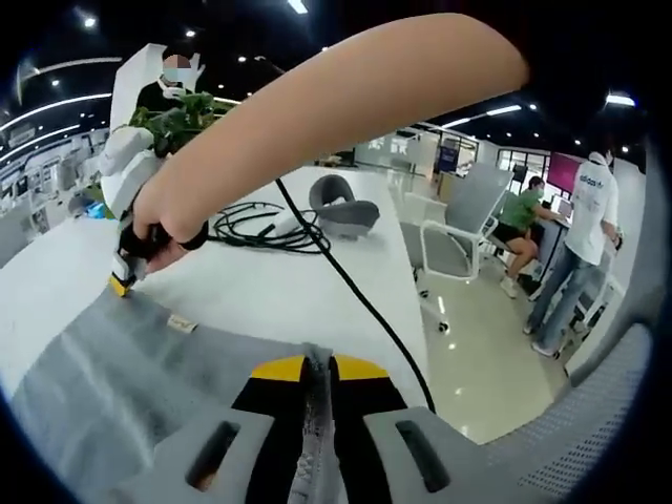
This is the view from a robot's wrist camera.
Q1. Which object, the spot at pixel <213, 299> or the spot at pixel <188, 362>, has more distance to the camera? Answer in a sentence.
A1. The spot at pixel <213, 299> is farther.

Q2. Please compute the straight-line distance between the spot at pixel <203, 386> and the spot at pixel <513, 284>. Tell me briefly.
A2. Close to 110.0 inches.

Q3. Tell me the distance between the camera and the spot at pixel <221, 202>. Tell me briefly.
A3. Roughly 5.2 inches from the viewpoint.

